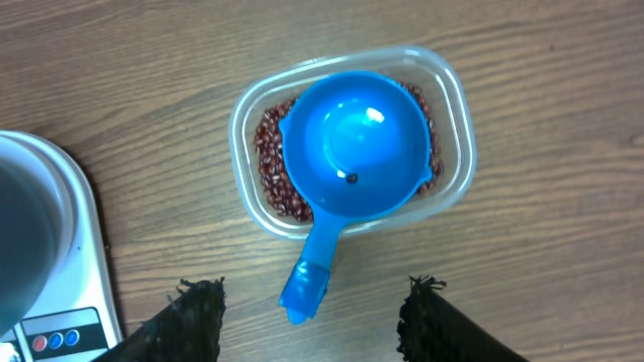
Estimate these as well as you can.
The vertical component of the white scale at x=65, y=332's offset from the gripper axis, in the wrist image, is 6.4 inches down.
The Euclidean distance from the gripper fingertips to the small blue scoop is 5.8 inches.
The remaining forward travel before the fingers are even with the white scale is 4.8 inches.
